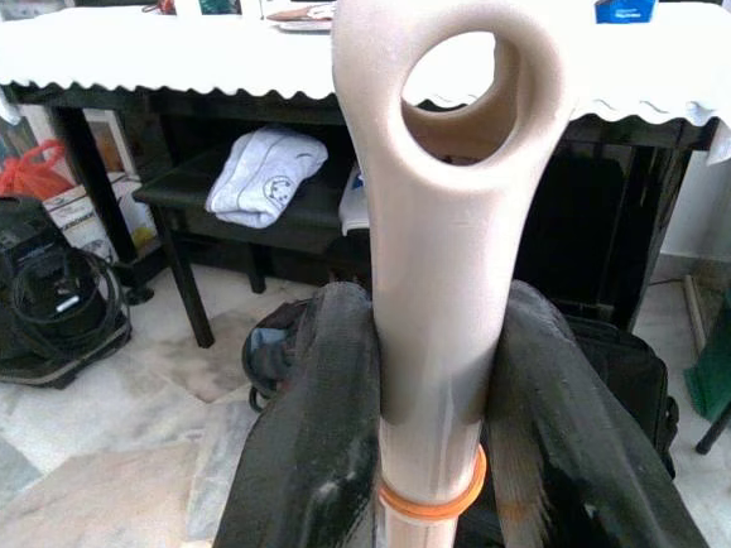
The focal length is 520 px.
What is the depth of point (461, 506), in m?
0.112
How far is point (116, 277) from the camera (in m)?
1.272
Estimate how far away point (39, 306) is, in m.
1.105
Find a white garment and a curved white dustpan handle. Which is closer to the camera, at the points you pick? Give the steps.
White garment: at (274, 158), depth ≈ 96.5 cm
Curved white dustpan handle: at (447, 224), depth ≈ 6.4 cm
Comparison: 6.4 < 96.5
Closer to the camera: curved white dustpan handle
